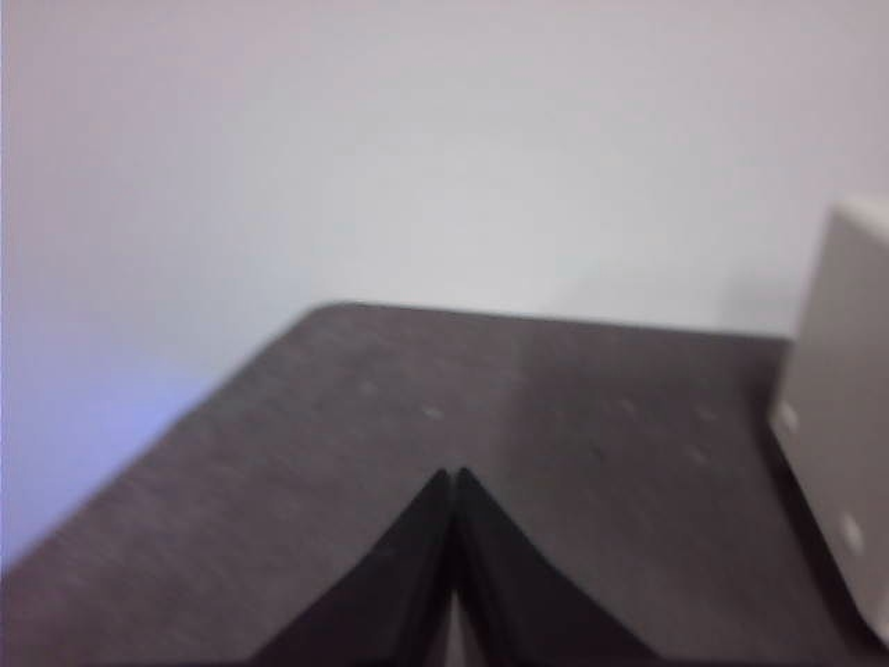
[request] Q: how far are the fingertips from the cream boxy TOSHIBA toaster oven at (841,417) (m)? Reply in plain English.
[reply] The cream boxy TOSHIBA toaster oven at (841,417) is located 0.328 m from the end effector's fingertips.
